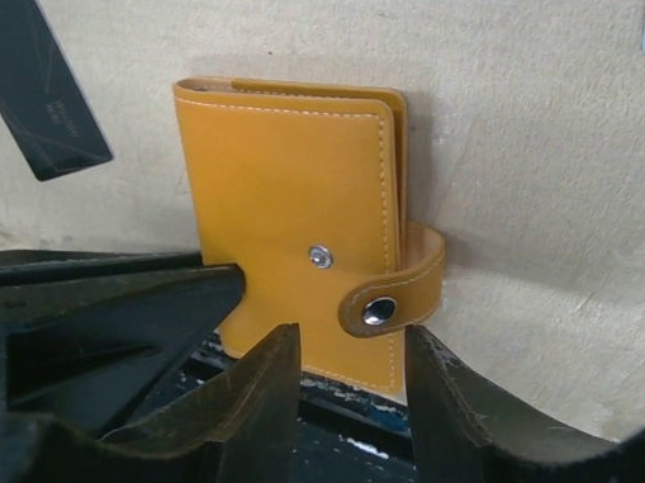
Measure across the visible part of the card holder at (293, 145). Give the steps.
Physical size ~ 10.3 cm
Opposite edges: (293, 83), (347, 382)
Apparent size = sqrt((347 - 293)**2 + (382 - 83)**2) = 304 px
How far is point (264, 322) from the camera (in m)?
0.202
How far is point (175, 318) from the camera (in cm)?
18.2
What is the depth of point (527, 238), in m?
0.160
